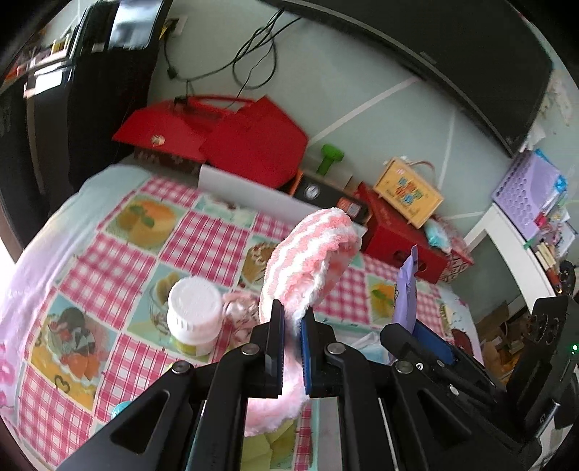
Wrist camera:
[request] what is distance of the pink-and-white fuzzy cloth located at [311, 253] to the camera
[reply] 12.4cm
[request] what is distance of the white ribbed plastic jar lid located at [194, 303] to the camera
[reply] 17.9cm
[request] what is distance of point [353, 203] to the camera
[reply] 48.8cm
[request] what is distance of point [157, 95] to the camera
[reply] 54.6cm
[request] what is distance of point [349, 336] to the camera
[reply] 32.4cm
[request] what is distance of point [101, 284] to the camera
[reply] 22.3cm
